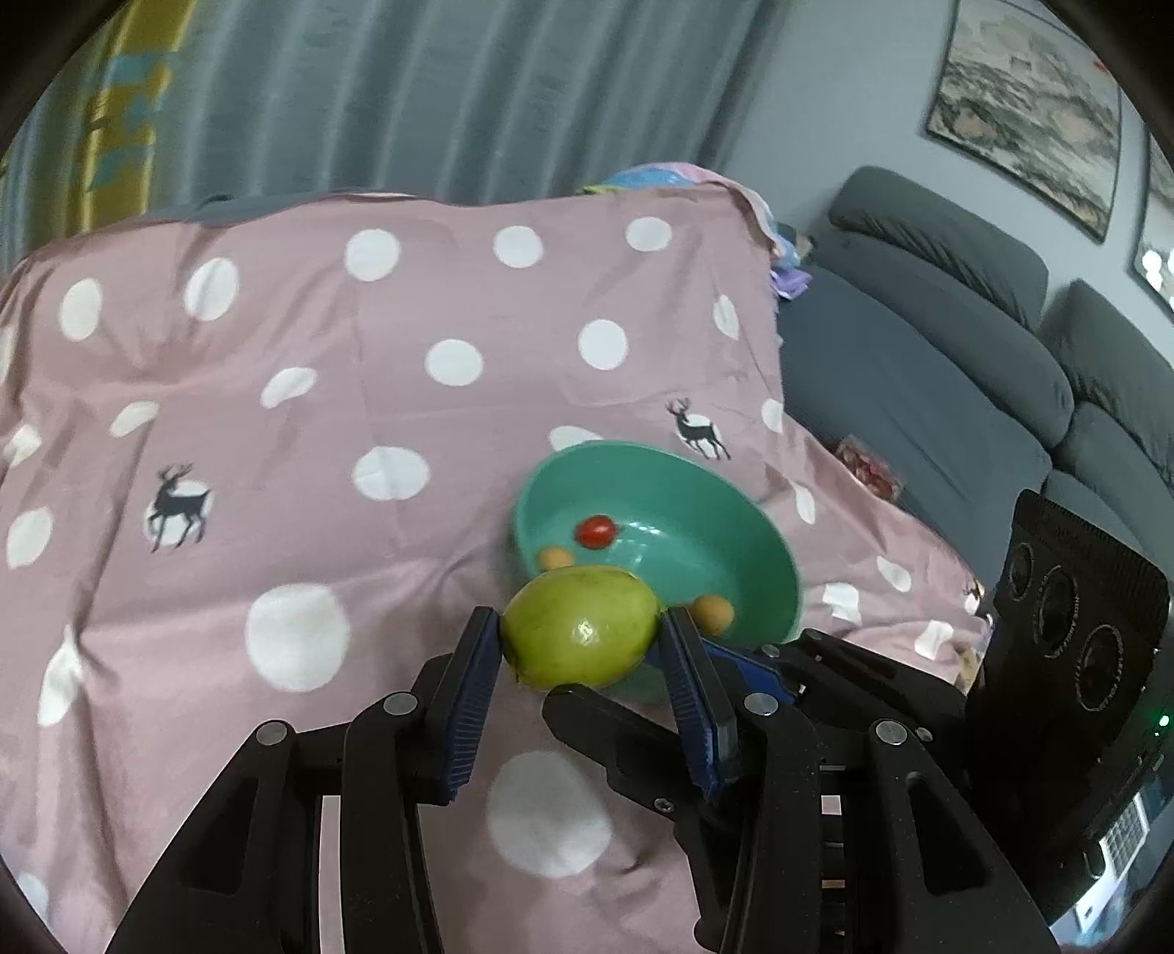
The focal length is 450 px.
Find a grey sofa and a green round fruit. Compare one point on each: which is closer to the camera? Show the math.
Grey sofa: at (953, 351), depth ≈ 60.5 cm
Green round fruit: at (580, 635), depth ≈ 10.5 cm
Comparison: 10.5 < 60.5
Closer: green round fruit
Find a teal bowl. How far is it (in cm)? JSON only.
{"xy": [762, 528], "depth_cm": 33.7}
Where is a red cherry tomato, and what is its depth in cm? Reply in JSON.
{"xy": [595, 530], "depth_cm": 35.9}
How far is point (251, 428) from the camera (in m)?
0.345
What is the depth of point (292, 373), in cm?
40.6
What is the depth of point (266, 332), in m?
0.390
